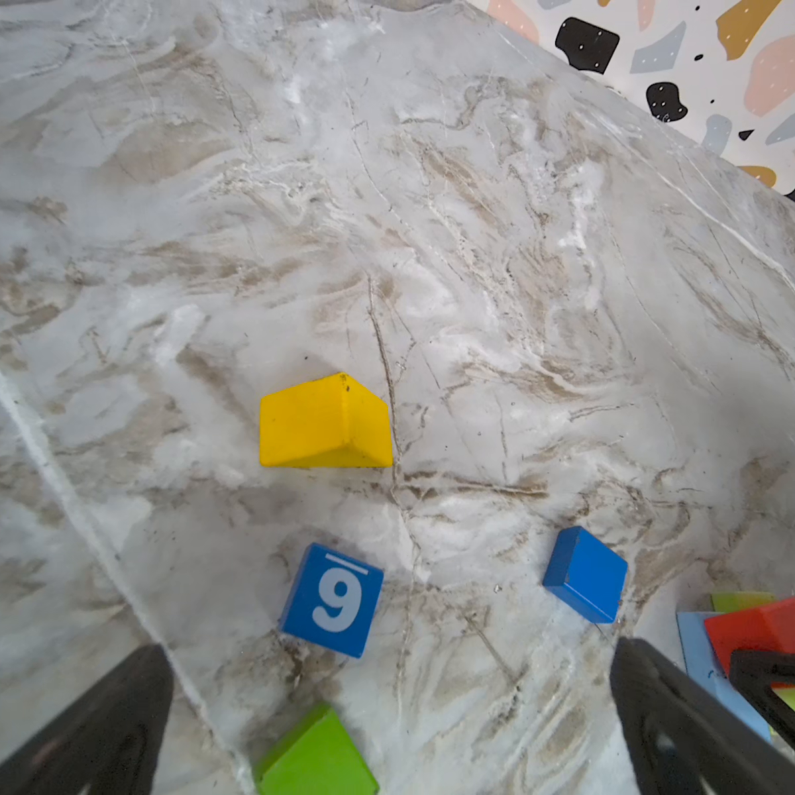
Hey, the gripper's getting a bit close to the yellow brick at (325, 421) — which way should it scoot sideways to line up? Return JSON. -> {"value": "left"}
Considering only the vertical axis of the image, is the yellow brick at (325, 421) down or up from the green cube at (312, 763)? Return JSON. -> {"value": "up"}
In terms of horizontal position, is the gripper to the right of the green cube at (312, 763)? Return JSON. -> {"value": true}
